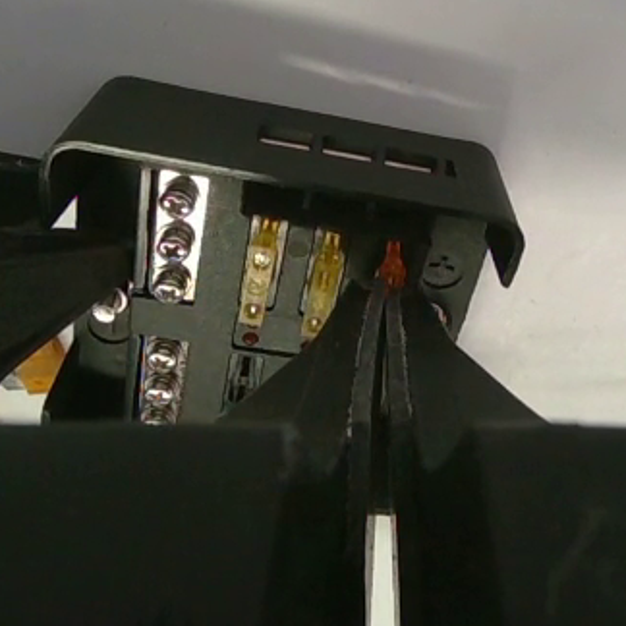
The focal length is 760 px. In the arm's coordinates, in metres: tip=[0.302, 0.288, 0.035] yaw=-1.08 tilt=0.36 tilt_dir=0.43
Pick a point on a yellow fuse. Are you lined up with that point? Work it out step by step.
Yellow fuse: at (329, 261)
Going straight down, the gripper lands at: (371, 216)
Gap right in the image ≈ -0.008 m
Gap up in the image ≈ 0.006 m, after correcting for the viewing angle (in raw pixels, the point is below the landing spot)
Image right, in the arm's axes = (cos(yaw), sin(yaw)) = (cos(-1.08), sin(-1.08)) = (0.471, -0.882)
Image up, in the arm's axes = (-sin(yaw), cos(yaw)) = (0.882, 0.471)
Move = gap right × image right + gap up × image up = -0.008 × (0.471, -0.882) + 0.006 × (0.882, 0.471) = (0.002, 0.010) m
Goal = tip + move = (0.302, 0.288) + (0.002, 0.010) = (0.304, 0.298) m
Distance to move = √(0.002² + 0.010²) = 0.010 m
Lined up (within 0.02 m)? 0.010 < 0.02, so yes
